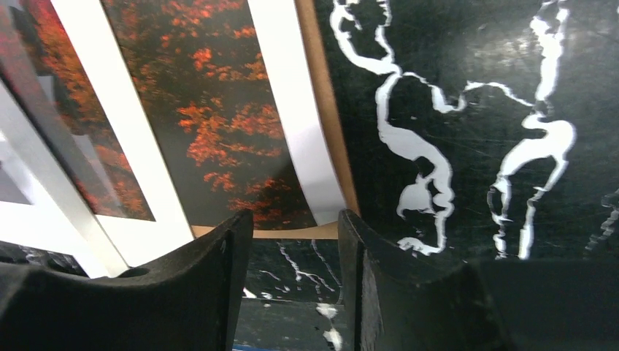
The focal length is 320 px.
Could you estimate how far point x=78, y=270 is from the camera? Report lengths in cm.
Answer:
27 cm
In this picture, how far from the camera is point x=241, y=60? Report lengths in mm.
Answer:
123 mm
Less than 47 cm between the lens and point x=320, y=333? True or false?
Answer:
True
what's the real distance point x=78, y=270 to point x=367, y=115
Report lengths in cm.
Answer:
29 cm
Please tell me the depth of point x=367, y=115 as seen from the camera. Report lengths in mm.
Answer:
123 mm
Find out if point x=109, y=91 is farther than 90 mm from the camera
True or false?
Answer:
True
